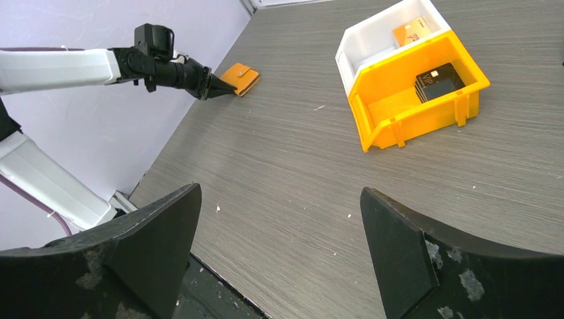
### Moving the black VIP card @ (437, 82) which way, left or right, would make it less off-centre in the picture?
left

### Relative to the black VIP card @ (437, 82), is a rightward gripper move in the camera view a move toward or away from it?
toward

